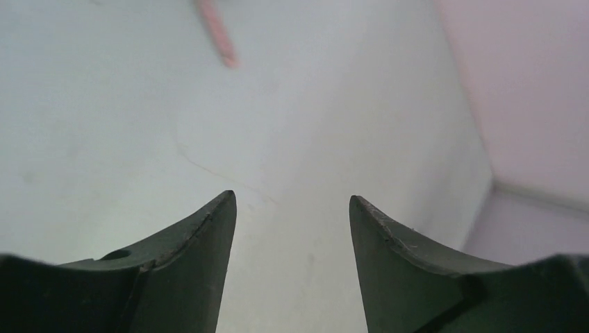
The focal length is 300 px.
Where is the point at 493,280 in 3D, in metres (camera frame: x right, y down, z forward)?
(0.029, 0.017, 0.044)

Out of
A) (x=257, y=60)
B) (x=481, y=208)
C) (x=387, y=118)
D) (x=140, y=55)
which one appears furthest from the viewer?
(x=481, y=208)

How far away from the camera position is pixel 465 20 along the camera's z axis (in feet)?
1.510

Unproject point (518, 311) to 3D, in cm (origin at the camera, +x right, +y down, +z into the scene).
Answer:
(3.1, 2.0, 4.1)

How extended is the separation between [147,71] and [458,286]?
0.258m

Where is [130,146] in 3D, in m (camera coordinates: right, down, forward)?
(-0.136, -0.017, 0.244)

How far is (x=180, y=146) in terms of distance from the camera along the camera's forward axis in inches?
10.62

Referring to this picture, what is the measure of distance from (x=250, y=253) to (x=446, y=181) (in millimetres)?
501

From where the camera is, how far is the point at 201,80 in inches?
10.53

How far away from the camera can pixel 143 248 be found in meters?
0.085

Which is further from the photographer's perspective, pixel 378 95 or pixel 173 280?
pixel 378 95

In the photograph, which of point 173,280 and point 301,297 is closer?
point 173,280

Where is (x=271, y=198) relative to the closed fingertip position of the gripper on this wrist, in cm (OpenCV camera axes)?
(-2.8, 1.8, 20.2)

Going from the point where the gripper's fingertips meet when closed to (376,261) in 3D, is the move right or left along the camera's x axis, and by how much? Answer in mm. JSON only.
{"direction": "right", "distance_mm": 28}

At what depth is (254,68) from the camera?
0.298 meters

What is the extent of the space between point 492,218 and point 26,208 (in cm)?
103.9

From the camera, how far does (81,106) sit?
0.710 feet

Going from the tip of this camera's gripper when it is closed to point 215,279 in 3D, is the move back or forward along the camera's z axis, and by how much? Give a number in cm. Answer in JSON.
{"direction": "back", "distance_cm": 4.2}

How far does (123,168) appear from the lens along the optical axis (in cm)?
24.5

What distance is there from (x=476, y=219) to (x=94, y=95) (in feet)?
3.139

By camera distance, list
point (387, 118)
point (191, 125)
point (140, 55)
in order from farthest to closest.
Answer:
point (387, 118) → point (191, 125) → point (140, 55)

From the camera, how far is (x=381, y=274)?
93 millimetres

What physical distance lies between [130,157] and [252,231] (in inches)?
6.16

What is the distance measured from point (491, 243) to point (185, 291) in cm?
99.9

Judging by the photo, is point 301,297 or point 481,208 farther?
point 481,208

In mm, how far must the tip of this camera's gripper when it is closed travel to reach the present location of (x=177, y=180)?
166

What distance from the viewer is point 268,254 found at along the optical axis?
14.65 inches
